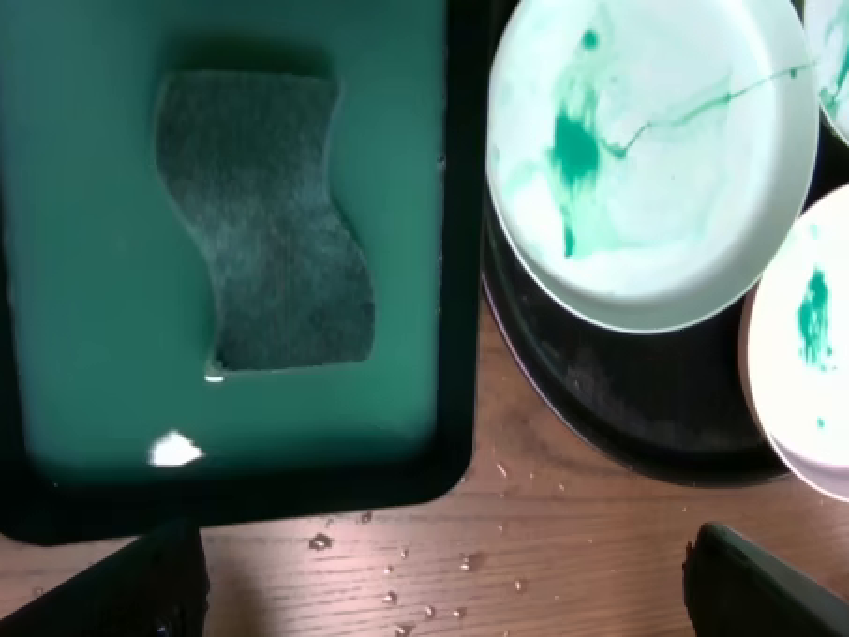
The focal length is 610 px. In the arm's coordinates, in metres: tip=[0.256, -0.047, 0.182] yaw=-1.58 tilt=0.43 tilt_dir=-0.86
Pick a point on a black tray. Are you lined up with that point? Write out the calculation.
Black tray: at (44, 514)
Spot straight below the gripper: (313, 353)
Error right in the image ≈ -0.104 m
Error up in the image ≈ -0.062 m
Image right, in the arm's axes = (cos(yaw), sin(yaw)) = (cos(-1.58), sin(-1.58)) = (-0.009, -1.000)
Image up, in the arm's axes = (-sin(yaw), cos(yaw)) = (1.000, -0.009)
Move = error right × image right + error up × image up = -0.104 × (-0.009, -1.000) + (-0.062) × (1.000, -0.009) = (-0.061, 0.105) m
Goal = tip + move = (0.256, -0.047) + (-0.061, 0.105) = (0.195, 0.058) m
Length of the move = √((-0.061)² + 0.105²) = 0.121 m
Lined up (within 0.02 m)? 0.121 ≥ 0.02, so no
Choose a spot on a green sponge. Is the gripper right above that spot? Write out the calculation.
Green sponge: at (244, 120)
Spot straight below the gripper: (313, 353)
Error right in the image ≈ -0.023 m
Error up in the image ≈ 0.088 m
Image right, in the arm's axes = (cos(yaw), sin(yaw)) = (cos(-1.58), sin(-1.58)) = (-0.009, -1.000)
Image up, in the arm's axes = (-sin(yaw), cos(yaw)) = (1.000, -0.009)
Move = error right × image right + error up × image up = -0.023 × (-0.009, -1.000) + 0.088 × (1.000, -0.009) = (0.088, 0.022) m
Goal = tip + move = (0.256, -0.047) + (0.088, 0.022) = (0.344, -0.025) m
Length of the move = √(0.088² + 0.022²) = 0.091 m
Lined up (within 0.02 m)? 0.091 ≥ 0.02, so no
